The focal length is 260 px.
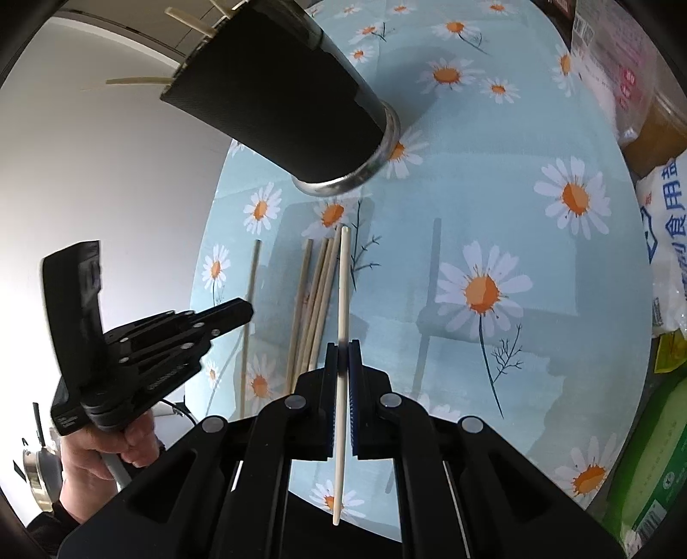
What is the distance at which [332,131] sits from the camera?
0.525ft

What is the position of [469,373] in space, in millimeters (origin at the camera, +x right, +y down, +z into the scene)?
(80, 55, 143)

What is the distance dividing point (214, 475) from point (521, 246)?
0.185m

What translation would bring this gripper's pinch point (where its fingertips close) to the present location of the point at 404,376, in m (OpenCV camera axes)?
(0.042, 0.024, 0.037)

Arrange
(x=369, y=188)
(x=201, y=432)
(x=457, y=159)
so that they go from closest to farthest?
(x=201, y=432) < (x=457, y=159) < (x=369, y=188)

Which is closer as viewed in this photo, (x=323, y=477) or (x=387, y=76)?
(x=323, y=477)

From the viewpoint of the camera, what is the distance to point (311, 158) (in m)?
0.181

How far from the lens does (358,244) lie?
200mm

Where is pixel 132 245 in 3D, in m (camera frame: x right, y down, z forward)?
(-1.005, -0.192, 0.967)

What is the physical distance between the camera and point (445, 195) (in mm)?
167

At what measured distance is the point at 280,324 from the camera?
232 mm

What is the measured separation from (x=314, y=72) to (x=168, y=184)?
53.91 inches

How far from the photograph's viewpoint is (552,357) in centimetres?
11.5

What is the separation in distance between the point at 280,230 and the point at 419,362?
0.175m

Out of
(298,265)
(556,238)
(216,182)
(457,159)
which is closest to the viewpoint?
(556,238)

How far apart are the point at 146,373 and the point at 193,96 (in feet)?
0.519

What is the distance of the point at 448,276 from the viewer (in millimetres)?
161

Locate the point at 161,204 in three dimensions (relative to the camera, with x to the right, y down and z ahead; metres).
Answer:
(-0.915, -0.410, 1.074)

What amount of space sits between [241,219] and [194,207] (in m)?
1.231

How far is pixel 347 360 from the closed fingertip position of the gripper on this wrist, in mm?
13

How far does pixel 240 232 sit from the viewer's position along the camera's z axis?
0.937 feet

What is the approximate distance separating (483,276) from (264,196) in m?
0.233

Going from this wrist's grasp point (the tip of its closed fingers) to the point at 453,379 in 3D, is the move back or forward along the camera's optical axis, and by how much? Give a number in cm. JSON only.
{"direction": "forward", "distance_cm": 1.9}

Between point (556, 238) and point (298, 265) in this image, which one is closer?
point (556, 238)

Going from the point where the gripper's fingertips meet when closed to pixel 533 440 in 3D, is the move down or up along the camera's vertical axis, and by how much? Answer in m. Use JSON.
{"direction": "down", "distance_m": 0.061}

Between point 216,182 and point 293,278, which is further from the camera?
point 216,182

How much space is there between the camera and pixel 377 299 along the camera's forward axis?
0.607ft
